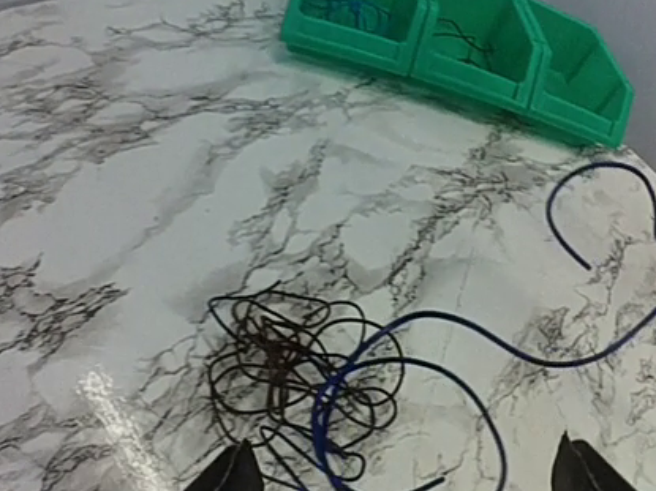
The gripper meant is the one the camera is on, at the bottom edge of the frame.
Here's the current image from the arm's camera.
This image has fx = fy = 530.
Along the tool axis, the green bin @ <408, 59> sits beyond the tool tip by forty-one centimetres.
